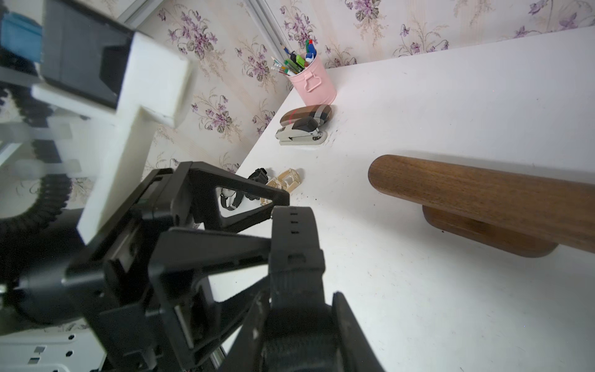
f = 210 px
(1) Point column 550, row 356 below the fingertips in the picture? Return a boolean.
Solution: true
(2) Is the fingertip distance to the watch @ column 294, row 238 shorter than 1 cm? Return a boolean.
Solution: false
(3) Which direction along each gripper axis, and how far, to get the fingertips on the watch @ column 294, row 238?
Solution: 0.3 cm left; 2.1 cm up; 1.8 cm forward
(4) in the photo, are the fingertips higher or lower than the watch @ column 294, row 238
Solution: lower
